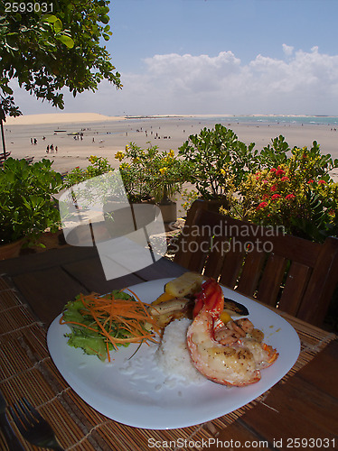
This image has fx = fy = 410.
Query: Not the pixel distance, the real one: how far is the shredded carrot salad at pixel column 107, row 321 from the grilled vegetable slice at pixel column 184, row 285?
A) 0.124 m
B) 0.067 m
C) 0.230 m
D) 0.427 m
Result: A
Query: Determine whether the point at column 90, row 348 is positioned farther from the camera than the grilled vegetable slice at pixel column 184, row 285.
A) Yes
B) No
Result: B
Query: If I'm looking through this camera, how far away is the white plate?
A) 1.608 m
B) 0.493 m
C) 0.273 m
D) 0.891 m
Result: B
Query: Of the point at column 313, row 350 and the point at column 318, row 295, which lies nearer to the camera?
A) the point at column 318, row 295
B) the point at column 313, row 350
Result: B
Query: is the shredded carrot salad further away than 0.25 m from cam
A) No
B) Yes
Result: B
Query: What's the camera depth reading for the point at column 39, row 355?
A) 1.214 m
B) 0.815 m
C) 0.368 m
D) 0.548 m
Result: D
